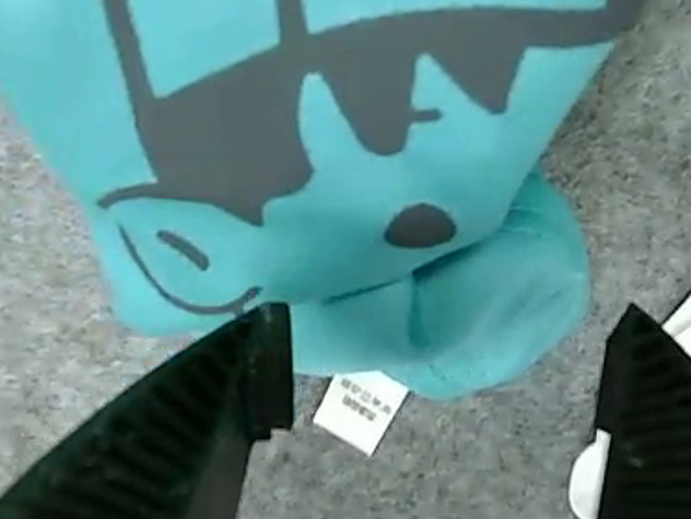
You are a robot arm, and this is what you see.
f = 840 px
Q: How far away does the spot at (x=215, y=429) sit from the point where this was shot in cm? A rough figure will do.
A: 10
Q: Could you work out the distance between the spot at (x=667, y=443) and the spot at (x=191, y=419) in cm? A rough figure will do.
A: 6
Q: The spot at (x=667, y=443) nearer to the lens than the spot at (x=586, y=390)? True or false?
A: true
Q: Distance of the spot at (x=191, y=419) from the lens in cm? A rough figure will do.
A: 10
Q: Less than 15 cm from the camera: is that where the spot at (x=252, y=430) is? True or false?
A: true
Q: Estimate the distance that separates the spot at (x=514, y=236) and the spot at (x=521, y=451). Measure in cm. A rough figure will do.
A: 7
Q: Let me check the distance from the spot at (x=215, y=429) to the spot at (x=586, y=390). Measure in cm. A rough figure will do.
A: 10
